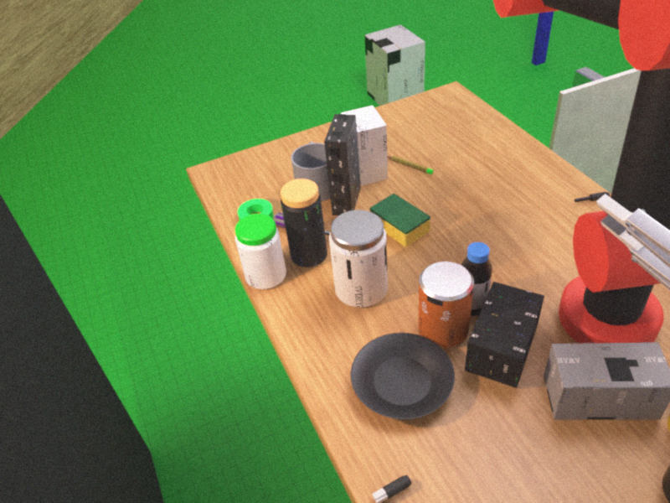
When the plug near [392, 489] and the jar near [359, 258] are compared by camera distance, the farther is the jar.
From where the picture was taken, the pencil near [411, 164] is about 119.7 cm away.
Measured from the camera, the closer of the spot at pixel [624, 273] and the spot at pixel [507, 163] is the spot at pixel [624, 273].
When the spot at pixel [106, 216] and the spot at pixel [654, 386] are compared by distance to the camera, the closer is the spot at pixel [654, 386].
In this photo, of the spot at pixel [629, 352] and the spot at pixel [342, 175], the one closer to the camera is the spot at pixel [629, 352].
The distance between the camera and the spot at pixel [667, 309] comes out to 89.8 cm.
